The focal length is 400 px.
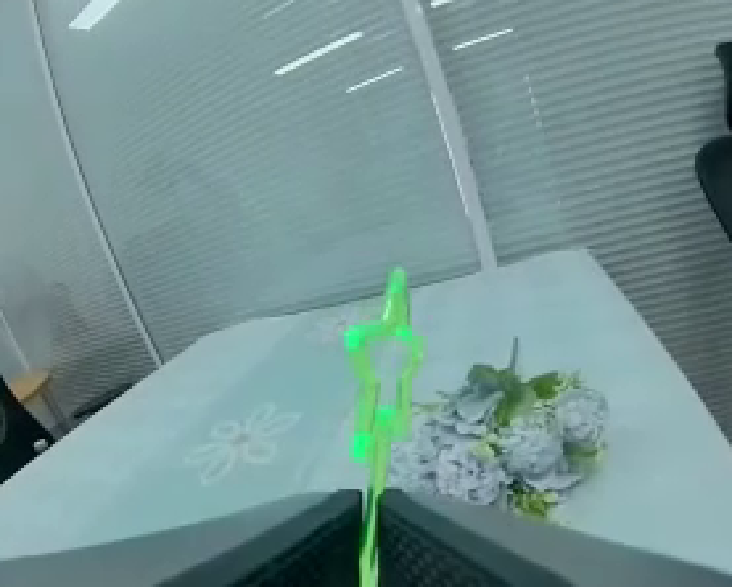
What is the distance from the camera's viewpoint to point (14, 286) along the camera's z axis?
1552 mm

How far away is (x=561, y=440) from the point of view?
0.238 m

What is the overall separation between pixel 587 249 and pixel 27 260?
2050mm

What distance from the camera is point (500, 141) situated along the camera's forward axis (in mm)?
761

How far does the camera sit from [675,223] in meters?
0.700

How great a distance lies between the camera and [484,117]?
2.471ft

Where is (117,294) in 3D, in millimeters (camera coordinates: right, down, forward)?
(-880, 5, 1289)

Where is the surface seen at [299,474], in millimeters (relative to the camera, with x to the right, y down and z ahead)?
(-68, 187, 390)

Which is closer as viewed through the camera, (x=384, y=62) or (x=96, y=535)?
(x=96, y=535)

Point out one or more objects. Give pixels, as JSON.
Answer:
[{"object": "stick", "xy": [373, 413]}]

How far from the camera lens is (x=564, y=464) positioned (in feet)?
0.804

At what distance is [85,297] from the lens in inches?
53.77

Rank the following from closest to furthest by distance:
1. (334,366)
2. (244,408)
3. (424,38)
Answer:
(244,408) < (334,366) < (424,38)

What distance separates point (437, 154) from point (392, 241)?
0.714 ft

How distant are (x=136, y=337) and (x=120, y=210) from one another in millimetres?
465

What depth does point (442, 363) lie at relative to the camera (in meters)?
0.517

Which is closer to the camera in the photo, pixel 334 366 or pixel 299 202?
pixel 334 366

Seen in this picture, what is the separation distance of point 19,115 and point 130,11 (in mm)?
725
